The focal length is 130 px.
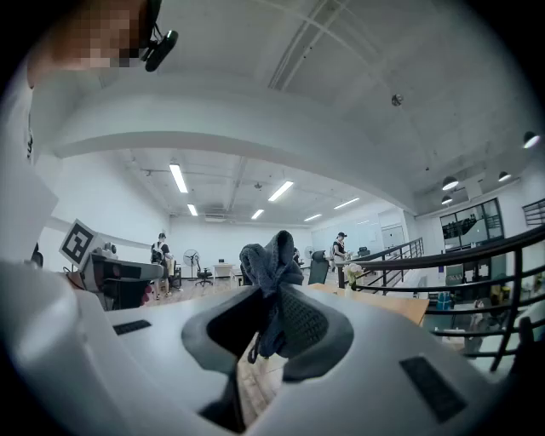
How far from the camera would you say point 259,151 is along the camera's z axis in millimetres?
1206

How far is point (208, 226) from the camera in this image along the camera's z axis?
5.656 m

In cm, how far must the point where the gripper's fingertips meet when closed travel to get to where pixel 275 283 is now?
1.0

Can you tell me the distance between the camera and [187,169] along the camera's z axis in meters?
2.967

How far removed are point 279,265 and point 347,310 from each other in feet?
0.219

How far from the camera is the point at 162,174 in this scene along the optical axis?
9.376 feet

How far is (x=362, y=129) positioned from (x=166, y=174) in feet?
16.582

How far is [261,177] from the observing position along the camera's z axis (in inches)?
151.53

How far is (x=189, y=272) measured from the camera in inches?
187.76

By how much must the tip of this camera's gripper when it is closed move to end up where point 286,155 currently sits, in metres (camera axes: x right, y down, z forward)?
(0.160, -0.751, 1.183)

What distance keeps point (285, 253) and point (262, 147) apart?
50.73 inches

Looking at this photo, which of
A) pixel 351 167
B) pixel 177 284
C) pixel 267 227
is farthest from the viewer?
pixel 267 227

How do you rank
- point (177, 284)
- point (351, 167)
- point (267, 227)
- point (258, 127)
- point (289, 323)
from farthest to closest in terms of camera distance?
point (267, 227) > point (177, 284) > point (351, 167) > point (258, 127) > point (289, 323)

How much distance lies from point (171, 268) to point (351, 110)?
621.2 cm

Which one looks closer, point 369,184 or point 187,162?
point 369,184

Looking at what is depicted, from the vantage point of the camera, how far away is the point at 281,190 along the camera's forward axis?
3.494 m

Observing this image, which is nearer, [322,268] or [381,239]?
[322,268]

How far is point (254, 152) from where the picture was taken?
1208 millimetres

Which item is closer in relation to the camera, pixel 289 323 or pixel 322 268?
pixel 289 323

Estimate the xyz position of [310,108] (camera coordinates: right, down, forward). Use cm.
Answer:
(64.8, -190.3, 173.2)

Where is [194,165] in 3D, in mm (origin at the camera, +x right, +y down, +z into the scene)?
(-2022, -1426, 2903)

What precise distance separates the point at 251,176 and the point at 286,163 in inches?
101.04

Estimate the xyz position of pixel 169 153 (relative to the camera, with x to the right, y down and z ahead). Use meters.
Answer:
(-2.393, -1.547, 2.308)

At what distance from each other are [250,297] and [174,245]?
6594 millimetres

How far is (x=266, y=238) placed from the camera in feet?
21.192

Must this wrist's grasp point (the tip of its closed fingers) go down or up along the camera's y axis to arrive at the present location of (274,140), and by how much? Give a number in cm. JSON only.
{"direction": "up", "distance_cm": 88.0}

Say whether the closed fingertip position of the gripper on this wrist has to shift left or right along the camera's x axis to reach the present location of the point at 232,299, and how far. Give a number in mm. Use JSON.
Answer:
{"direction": "left", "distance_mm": 23}
